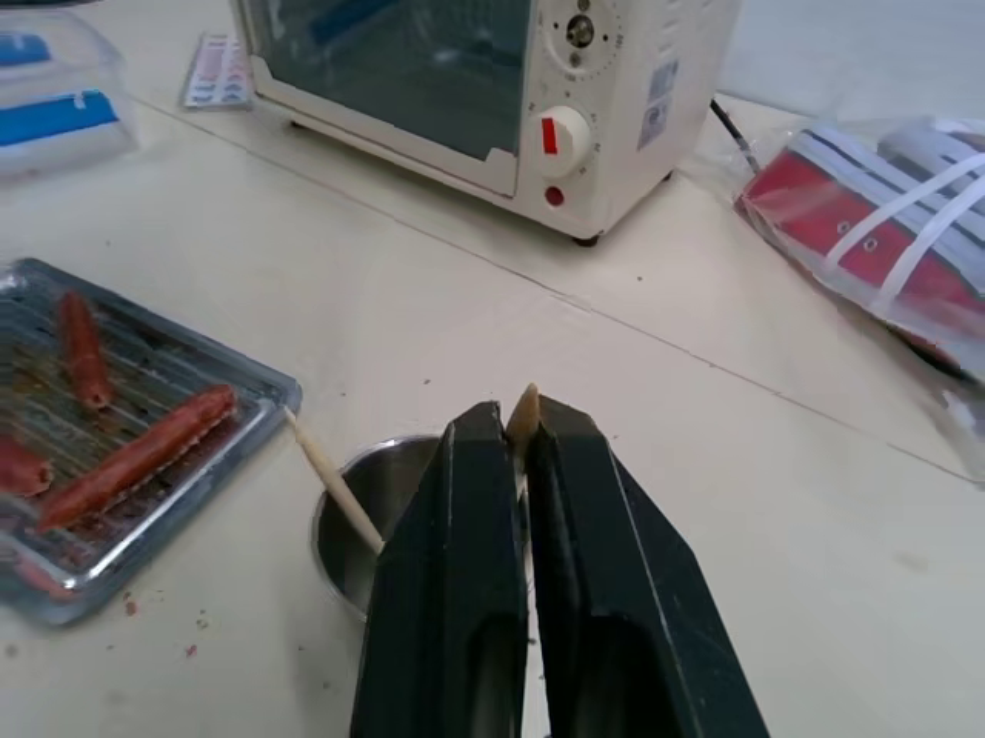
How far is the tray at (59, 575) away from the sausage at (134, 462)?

50 millimeters.

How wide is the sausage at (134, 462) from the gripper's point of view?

16 millimeters.

